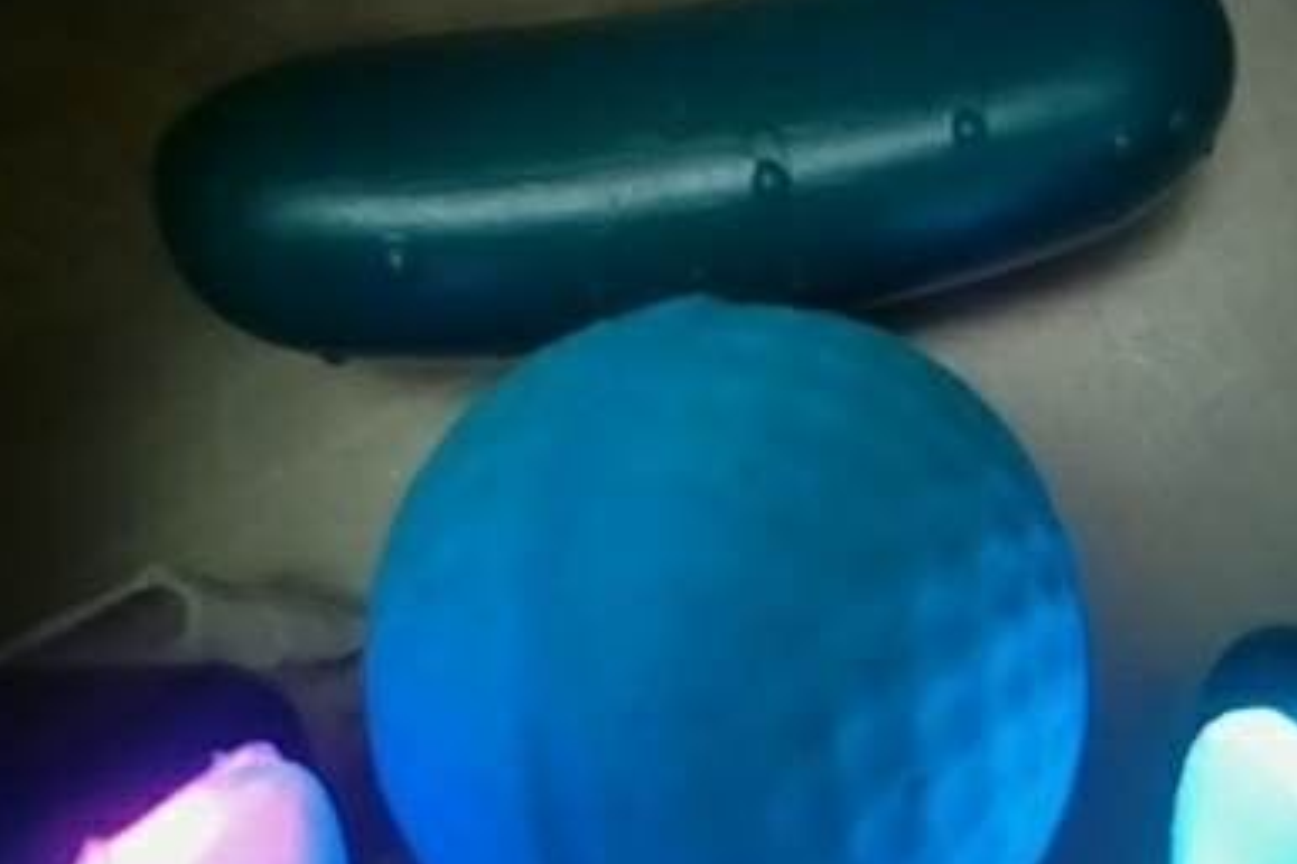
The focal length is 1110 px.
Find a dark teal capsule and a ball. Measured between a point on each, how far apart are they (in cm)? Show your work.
Dark teal capsule: at (703, 142), depth ≈ 7.2 cm
Ball: at (727, 677), depth ≈ 5.8 cm
Gap across the image ≈ 3.0 cm
Depth gap = 7.2 - 5.8 = 1.4 cm
Straight-line distance = sqrt(gap across the image^2 + depth gap^2) = sqrt(3.0^2 + 1.4^2) = 3.3 cm
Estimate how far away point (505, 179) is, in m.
0.073
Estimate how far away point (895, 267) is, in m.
0.075
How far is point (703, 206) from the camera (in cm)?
7.2
